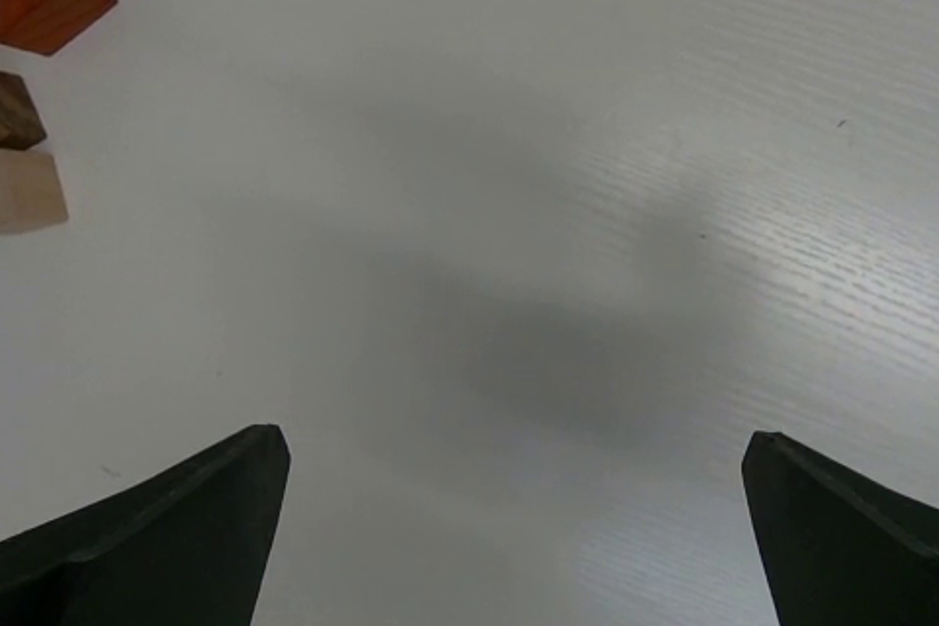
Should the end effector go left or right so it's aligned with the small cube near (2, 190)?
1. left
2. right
1
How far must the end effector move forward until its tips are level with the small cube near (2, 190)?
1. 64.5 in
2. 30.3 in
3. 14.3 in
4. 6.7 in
4
